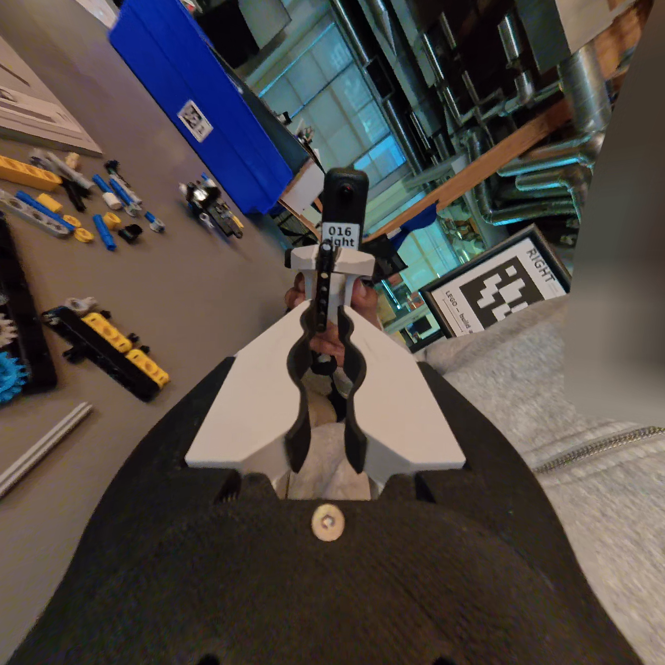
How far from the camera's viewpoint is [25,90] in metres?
0.178

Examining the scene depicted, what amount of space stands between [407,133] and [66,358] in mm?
6089

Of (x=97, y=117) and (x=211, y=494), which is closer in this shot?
(x=211, y=494)

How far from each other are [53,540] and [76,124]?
0.265m

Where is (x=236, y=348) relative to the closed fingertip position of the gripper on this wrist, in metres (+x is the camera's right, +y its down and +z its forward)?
(-0.079, 0.027, 0.078)

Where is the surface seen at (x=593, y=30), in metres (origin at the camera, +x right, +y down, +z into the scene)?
(1.688, -1.951, 1.805)

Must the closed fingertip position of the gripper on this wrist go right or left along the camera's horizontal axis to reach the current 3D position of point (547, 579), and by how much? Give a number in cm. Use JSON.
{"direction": "right", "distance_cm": 3.6}

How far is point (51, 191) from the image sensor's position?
15.9 cm

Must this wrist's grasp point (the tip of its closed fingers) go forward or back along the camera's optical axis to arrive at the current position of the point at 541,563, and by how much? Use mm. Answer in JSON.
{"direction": "back", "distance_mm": 104}

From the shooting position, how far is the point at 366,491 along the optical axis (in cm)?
19.4

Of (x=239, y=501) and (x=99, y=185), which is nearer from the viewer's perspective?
(x=239, y=501)

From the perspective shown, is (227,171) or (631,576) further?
(227,171)

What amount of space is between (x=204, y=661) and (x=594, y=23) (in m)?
3.173

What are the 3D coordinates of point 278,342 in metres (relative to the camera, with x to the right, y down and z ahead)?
(-0.020, 0.004, 0.103)

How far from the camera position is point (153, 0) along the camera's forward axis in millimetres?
344

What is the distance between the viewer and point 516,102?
7.958 ft

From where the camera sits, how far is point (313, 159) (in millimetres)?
458

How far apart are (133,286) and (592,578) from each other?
0.293m

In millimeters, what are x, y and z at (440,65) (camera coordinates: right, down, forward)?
(1354, -3345, 3501)

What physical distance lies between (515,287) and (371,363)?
0.762 meters

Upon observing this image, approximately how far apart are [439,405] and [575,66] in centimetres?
308.1

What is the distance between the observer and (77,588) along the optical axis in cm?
4.5

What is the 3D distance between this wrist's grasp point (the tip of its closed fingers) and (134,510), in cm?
11.6

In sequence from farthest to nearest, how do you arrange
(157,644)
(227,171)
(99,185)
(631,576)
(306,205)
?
(306,205) → (227,171) → (99,185) → (631,576) → (157,644)

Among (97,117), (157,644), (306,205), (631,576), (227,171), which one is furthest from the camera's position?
(306,205)

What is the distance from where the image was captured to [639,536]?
14.0cm

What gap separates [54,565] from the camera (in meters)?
0.085
